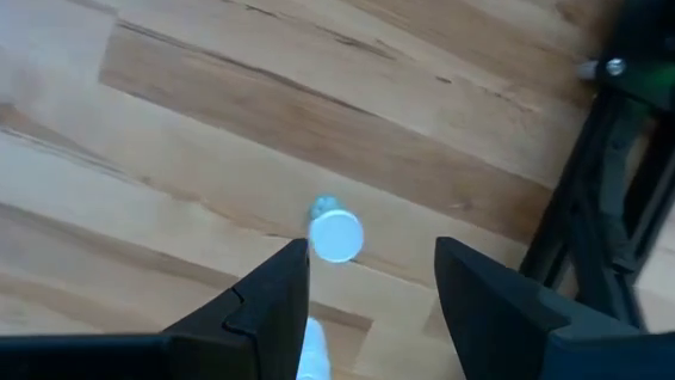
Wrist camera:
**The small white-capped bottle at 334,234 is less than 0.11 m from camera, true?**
No.

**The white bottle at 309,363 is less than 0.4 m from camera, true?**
Yes.

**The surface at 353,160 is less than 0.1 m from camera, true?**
No.

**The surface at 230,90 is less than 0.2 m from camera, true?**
No.

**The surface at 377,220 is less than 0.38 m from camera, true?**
Yes.

